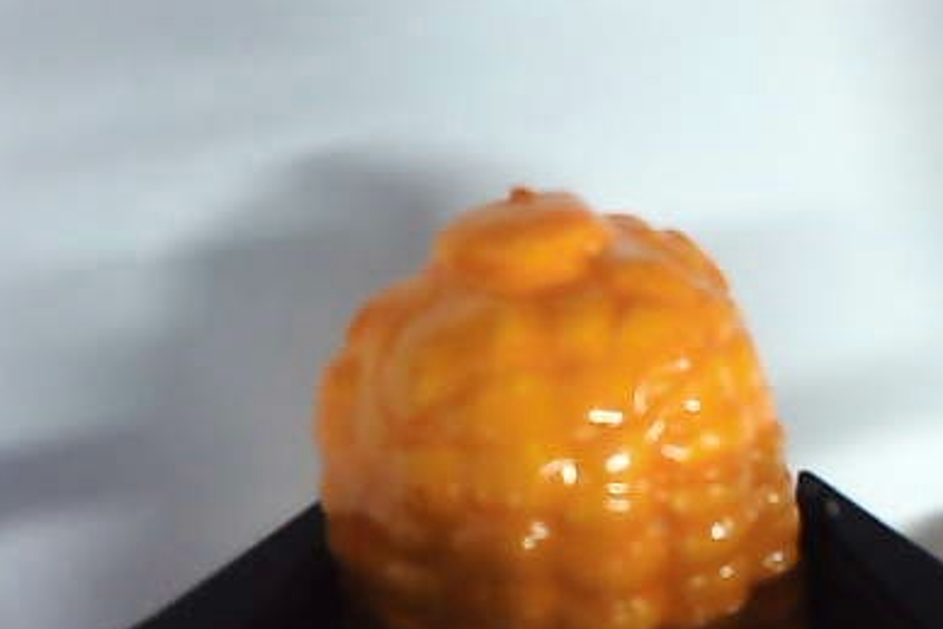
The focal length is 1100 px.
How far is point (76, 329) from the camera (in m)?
0.176
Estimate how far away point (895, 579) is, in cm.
10.2
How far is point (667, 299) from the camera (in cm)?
10.1
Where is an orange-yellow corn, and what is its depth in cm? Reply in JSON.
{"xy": [552, 438], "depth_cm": 9.3}
